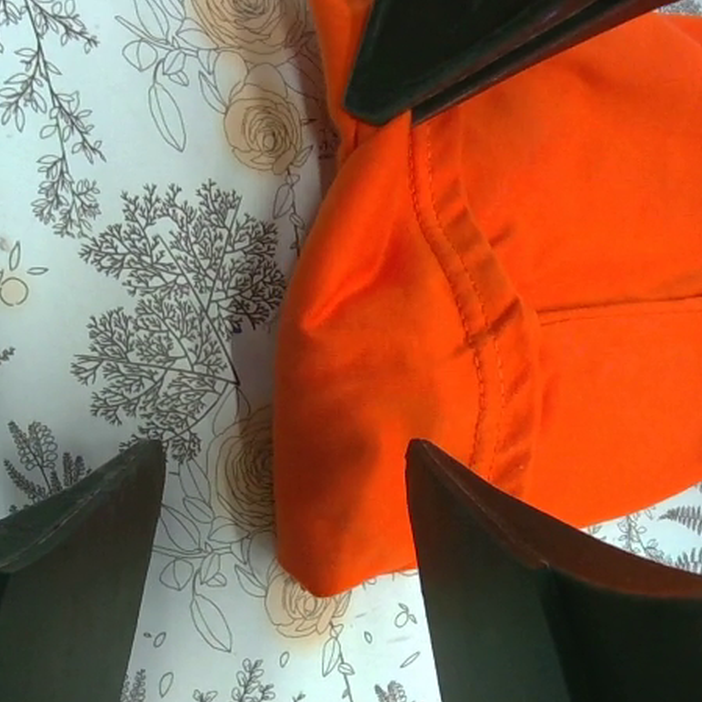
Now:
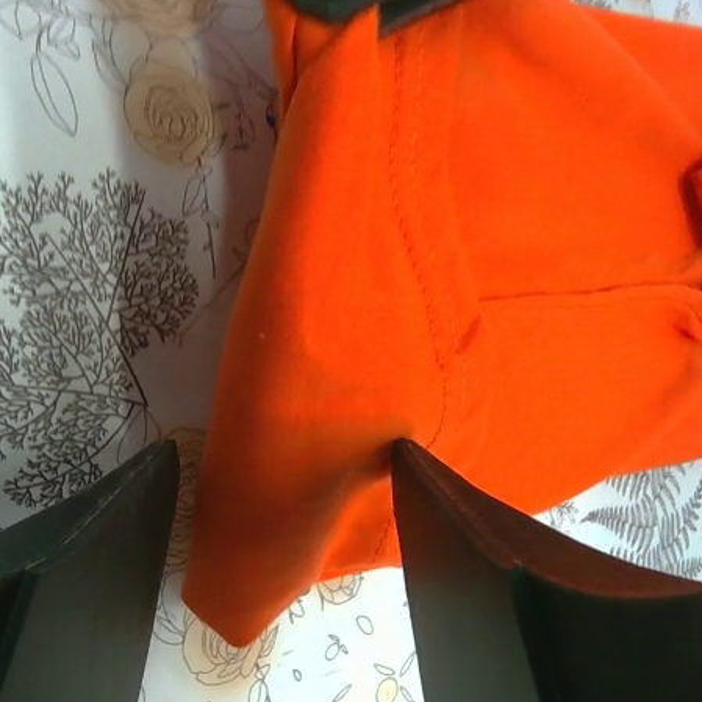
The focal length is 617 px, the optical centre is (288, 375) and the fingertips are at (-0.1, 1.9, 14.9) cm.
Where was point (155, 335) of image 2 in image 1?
[247, 322]
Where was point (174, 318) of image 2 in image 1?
[264, 308]
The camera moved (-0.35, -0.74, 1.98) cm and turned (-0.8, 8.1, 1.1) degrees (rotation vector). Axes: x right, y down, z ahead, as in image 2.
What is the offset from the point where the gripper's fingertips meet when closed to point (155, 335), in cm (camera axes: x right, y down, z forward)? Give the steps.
In image 1: (247, 322)
Lens distortion: small
Corrected for the turn = (247, 322) rotated by (0.8, -8.1, -1.1) degrees = (157, 314)
Shift in y = 314 - 335 = -21 px
Pixels from centre = 314 - 375 = -61 px
Depth = (focal length * move down - pixels from centre * move ahead) / shift = (617 * (-0.74) - (-61) * 1.98) / (-21) = (-456.58 - (-120.78)) / (-21) = -335.8 / (-21) = 16.0 cm
Right of the camera = (x - centre x) * depth / focal length = (155 - 288) * 16.0 / 617 = -3.4 cm
Down from the camera = (y - centre y) * depth / focal length = (335 - 375) * 16.0 / 617 = -1.0 cm
Offset = (right, down, depth) - fingertips = (-3.4, -1.0, 16.0) - (-0.1, 1.9, 14.9) = (-3.3, -2.9, 1.1) cm
Would the fingertips close on that exact spot? no
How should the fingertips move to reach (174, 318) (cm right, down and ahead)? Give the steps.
In image 1: (264, 308)
Lens distortion: small
Corrected for the turn = (264, 308) rotated by (0.8, -8.1, -1.1) degrees = (174, 299)
Shift in y = 299 - 318 = -19 px
Pixels from centre = 299 - 375 = -76 px
Depth = (focal length * move down - pixels from centre * move ahead) / shift = (617 * (-0.74) - (-76) * 1.98) / (-19) = (-456.58 - (-150.48)) / (-19) = -306.1 / (-19) = 16.1 cm
Right of the camera = (x - centre x) * depth / focal length = (174 - 288) * 16.1 / 617 = -3.0 cm
Down from the camera = (y - centre y) * depth / focal length = (318 - 375) * 16.1 / 617 = -1.5 cm
Offset = (right, down, depth) - fingertips = (-3.0, -1.5, 16.1) - (-0.1, 1.9, 14.9) = (-2.9, -3.4, 1.2) cm
Would the fingertips close on that exact spot? no
